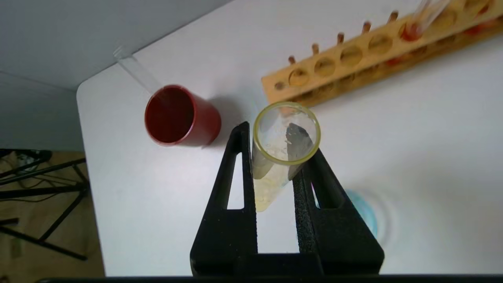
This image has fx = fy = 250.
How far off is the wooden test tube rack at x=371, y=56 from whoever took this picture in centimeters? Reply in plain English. Close to 26.8 centimeters.
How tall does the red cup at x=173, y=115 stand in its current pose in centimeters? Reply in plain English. It stands 9.3 centimeters high.
